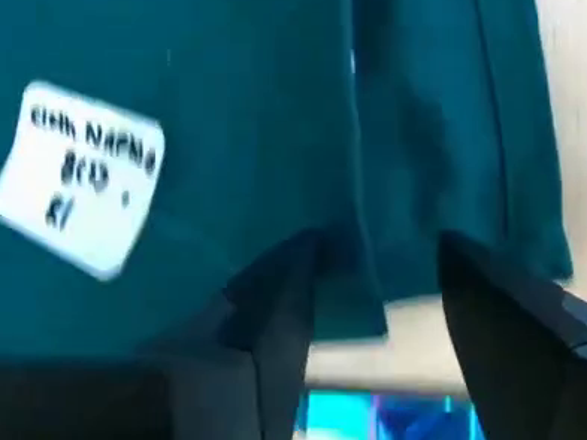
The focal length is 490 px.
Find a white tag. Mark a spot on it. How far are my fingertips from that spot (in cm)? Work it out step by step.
Where the fingertips would meet: pixel (393, 258), depth ≈ 10.9 cm
White tag: pixel (72, 194), depth ≈ 11.8 cm
Ahead = object depth - fingertip depth = 11.8 - 10.9 = 0.9 cm
Right of the fingertips ≈ -7.8 cm
Down from the fingertips ≈ -1.4 cm
Distance = √(ahead² + right² + down²) = √(0.9² + (-7.8)² + (-1.4)²) = 8.0 cm
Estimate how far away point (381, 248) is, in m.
0.11
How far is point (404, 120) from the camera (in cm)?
10.8
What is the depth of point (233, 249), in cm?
11.3
